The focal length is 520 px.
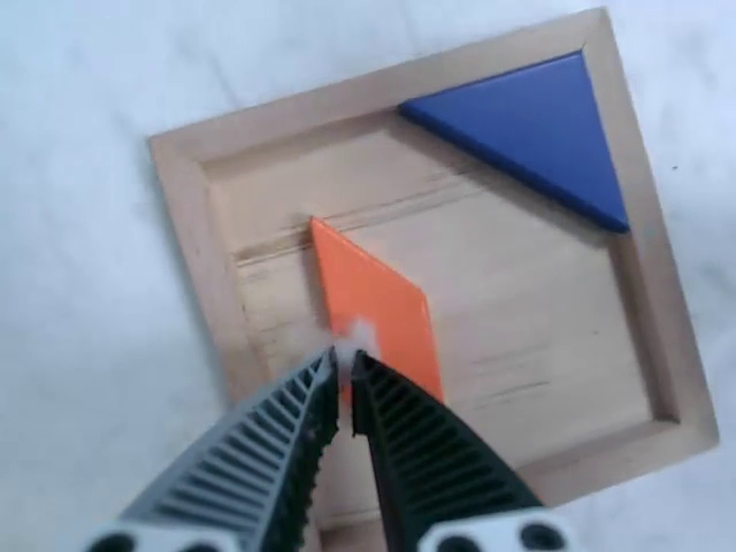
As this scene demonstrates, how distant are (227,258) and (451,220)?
0.192 feet

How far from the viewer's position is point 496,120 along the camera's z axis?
131 mm

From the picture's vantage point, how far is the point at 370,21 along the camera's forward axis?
13.5 cm

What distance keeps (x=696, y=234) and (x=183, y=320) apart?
0.139m

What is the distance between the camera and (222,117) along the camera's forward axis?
0.435 ft

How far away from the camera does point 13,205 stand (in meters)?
0.131

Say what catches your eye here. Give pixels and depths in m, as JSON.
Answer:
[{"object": "orange parallelogram", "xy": [385, 311], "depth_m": 0.132}, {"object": "large blue triangle", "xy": [528, 120], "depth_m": 0.132}, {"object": "square wooden tray", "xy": [184, 243], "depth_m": 0.133}]

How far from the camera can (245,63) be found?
13.3 centimetres

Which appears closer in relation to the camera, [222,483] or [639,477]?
[222,483]

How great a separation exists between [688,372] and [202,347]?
12.8 centimetres

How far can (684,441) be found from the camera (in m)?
0.139

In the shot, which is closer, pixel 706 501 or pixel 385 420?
pixel 385 420

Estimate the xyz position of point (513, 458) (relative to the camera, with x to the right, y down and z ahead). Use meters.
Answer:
(0.039, 0.048, 0.139)

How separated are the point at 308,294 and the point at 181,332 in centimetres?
3.5

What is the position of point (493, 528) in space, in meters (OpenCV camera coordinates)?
(0.018, 0.036, 0.075)

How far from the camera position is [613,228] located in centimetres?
13.4

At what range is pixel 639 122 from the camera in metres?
0.139
